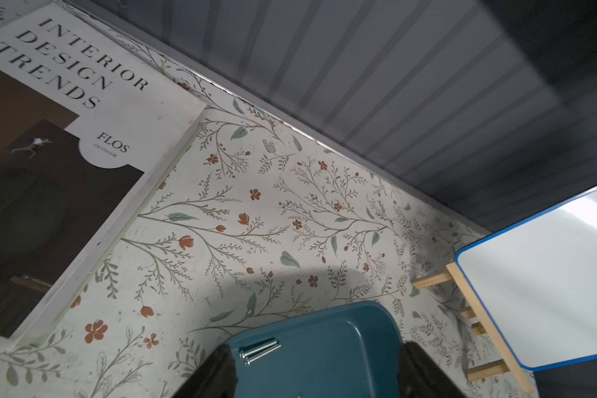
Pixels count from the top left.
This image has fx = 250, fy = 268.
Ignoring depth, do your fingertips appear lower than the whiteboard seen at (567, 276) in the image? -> Yes.
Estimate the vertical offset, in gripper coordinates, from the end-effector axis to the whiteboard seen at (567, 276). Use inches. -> Down 5.6 in.
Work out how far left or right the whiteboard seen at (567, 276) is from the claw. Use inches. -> Right 14.0 in.
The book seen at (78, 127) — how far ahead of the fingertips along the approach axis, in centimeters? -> ~17.8 cm.
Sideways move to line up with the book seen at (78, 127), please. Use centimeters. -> Left 21.7 cm.
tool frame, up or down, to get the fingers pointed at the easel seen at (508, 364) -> Down.
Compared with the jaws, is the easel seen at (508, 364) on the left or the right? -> Right.
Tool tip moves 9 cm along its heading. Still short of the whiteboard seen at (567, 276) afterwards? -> Yes.
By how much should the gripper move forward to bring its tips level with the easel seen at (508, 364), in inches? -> ~7.1 in.
